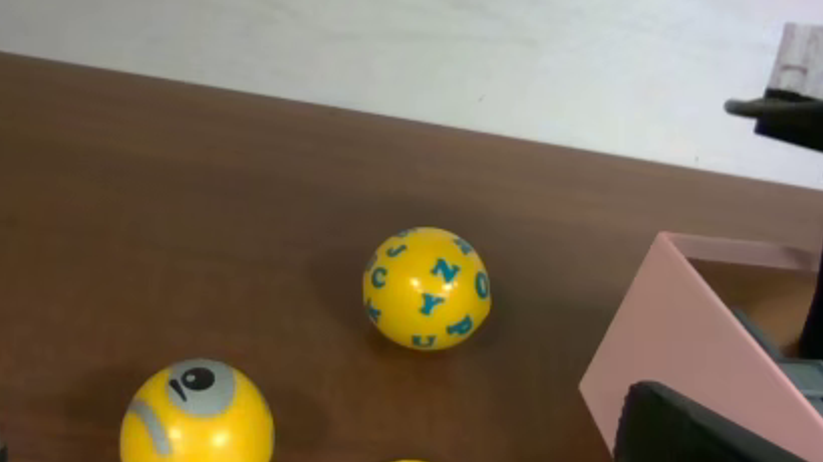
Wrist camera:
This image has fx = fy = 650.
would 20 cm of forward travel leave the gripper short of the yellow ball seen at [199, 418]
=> no
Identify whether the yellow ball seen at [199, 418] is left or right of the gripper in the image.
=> left
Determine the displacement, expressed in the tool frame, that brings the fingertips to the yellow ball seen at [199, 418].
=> 4.0 cm to the left, then 10.0 cm down, then 9.8 cm forward
